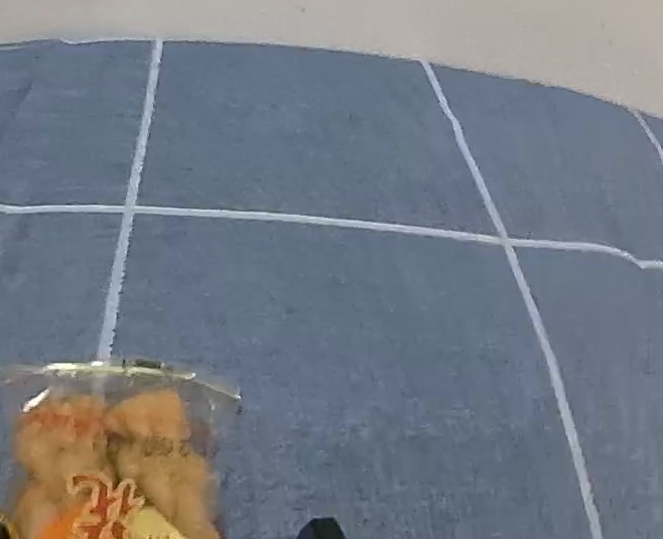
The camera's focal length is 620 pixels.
Operator: please estimate depth for point <116, 439>
Robot: 11 cm
Operator: point <180, 338> or point <527, 178> nearer to camera
Robot: point <180, 338>
Operator: How far back from the lens is point <458, 113>?
Robot: 26 cm
Operator: Find which of point <149, 333> and point <341, 60> lies farther from the camera.
Robot: point <341, 60>
Operator: What is the distance between the camera and point <54, 194>?
Robot: 18 cm
Operator: Measure how far point <180, 338> and point <458, 113> are from each other.
Robot: 17 cm
Operator: How far from point <116, 439> is point <527, 178>?
Robot: 19 cm
